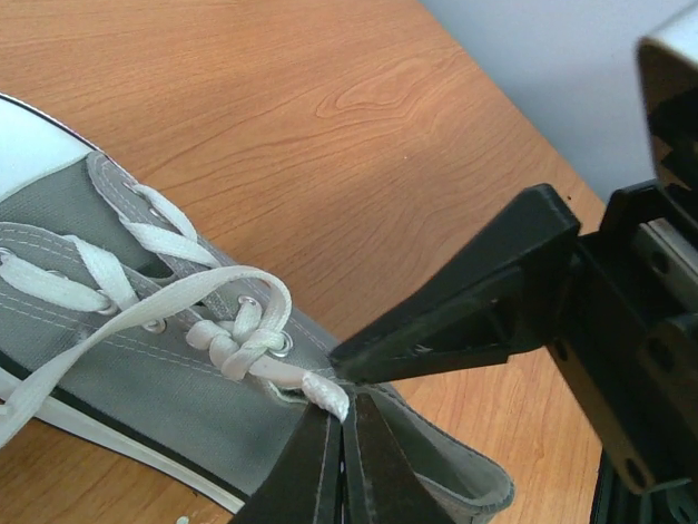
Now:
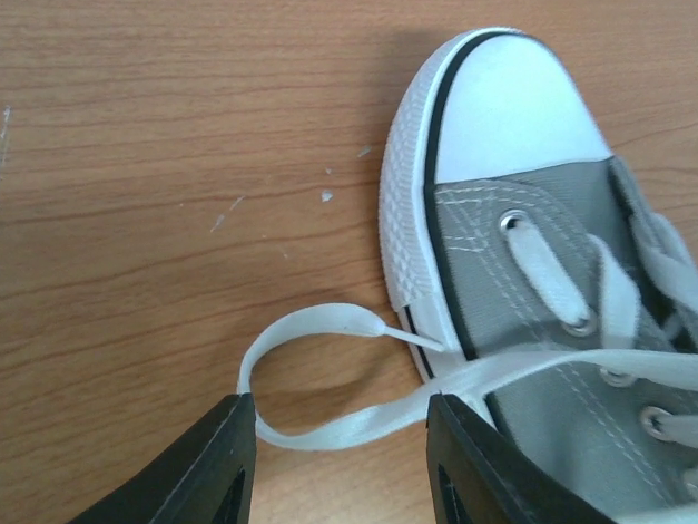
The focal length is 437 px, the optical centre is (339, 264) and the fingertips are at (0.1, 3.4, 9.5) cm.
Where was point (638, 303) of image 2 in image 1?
[122, 270]
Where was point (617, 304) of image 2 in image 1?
[109, 279]
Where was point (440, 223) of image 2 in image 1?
out of view
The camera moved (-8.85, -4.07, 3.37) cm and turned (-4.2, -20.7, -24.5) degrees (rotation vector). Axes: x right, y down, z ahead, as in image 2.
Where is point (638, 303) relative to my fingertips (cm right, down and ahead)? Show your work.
In image 1: (122, 270)
Lens distortion: small
Corrected for the turn = (122, 270) rotated by (4.2, 20.7, 24.5) degrees = (312, 189)
Shift in x = 312 − 638 = -326 px
Pixels from centre = 312 − 339 = -27 px
Depth = (focal length × move right − pixels from centre × move ahead) / shift = (437 × (-8.85) − (-27) × 3.37) / (-326) = (-3867.45 − (-90.99)) / (-326) = -3776.46 / (-326) = 11.6 cm
Right of the camera = (x − centre x) × depth / focal length = (638 − 339) × 11.6 / 437 = 7.9 cm
Down from the camera = (y − centre y) × depth / focal length = (303 − 264) × 11.6 / 437 = 1.0 cm
From the fingertips = (right, down, depth) − fingertips = (7.9, 1.0, 11.6) − (0.1, 3.4, 9.5) = (7.8, -2.4, 2.1) cm
Between the fingers? no
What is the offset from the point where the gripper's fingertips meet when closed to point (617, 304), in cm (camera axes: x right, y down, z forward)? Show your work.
In image 1: (109, 279)
Lens distortion: small
Corrected for the turn = (109, 279) rotated by (4.2, 20.7, 24.5) degrees = (299, 192)
Shift in x = 299 − 617 = -318 px
Pixels from centre = 299 − 339 = -40 px
Depth = (focal length × move right − pixels from centre × move ahead) / shift = (437 × (-8.85) − (-40) × 3.37) / (-318) = (-3867.45 − (-134.8)) / (-318) = -3732.65 / (-318) = 11.7 cm
Right of the camera = (x − centre x) × depth / focal length = (617 − 339) × 11.7 / 437 = 7.4 cm
Down from the camera = (y − centre y) × depth / focal length = (304 − 264) × 11.7 / 437 = 1.1 cm
From the fingertips = (right, down, depth) − fingertips = (7.4, 1.1, 11.7) − (0.1, 3.4, 9.5) = (7.3, -2.3, 2.2) cm
Between the fingers? no
